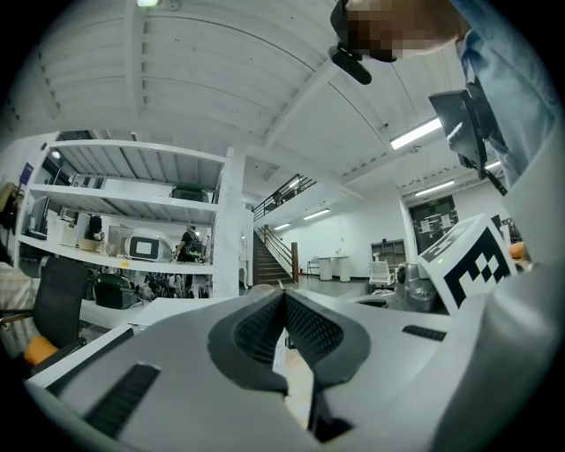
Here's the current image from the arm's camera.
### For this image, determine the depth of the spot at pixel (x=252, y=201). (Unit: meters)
About 7.99 metres.

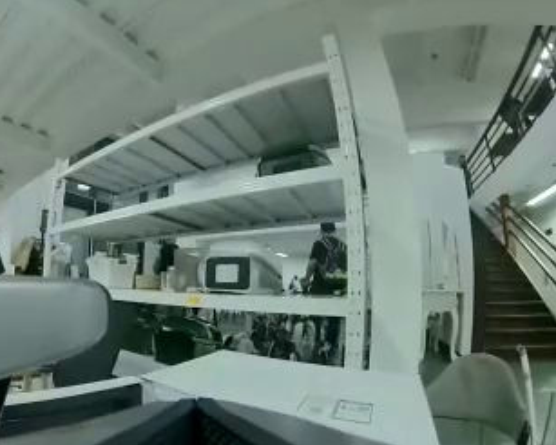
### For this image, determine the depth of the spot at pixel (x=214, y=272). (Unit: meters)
About 1.16 metres.

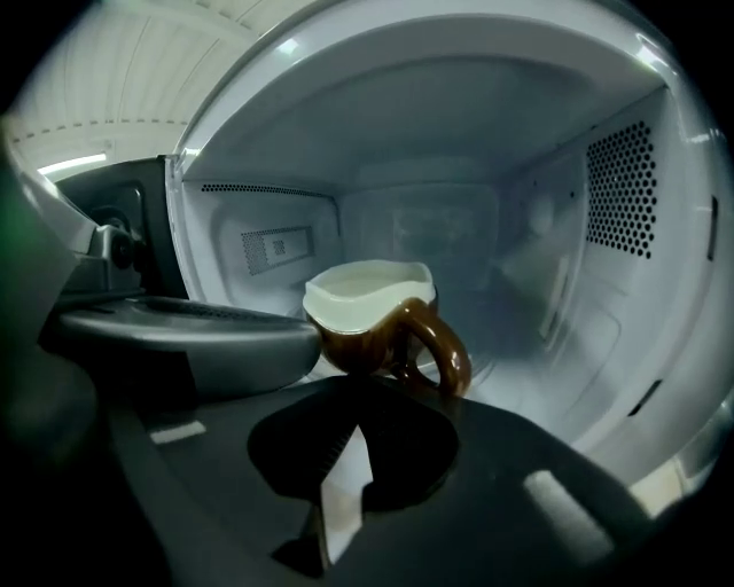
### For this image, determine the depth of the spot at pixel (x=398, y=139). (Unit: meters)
About 0.14 metres.

